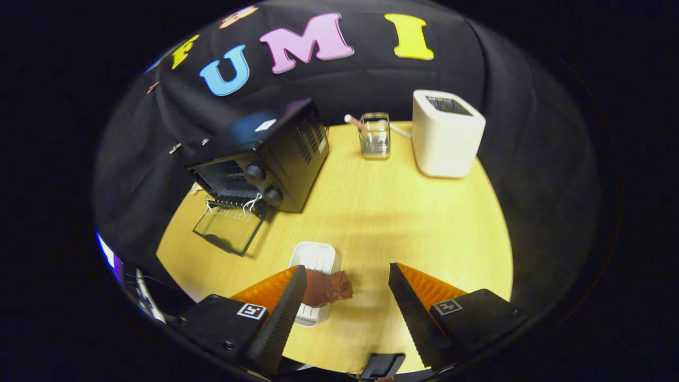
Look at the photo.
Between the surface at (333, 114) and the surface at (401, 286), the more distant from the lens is the surface at (333, 114).
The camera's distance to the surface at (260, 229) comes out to 35 cm.
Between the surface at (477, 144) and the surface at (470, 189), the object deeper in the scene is the surface at (470, 189).
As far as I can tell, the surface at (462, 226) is 26 cm from the camera.
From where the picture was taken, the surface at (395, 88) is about 54 cm away.
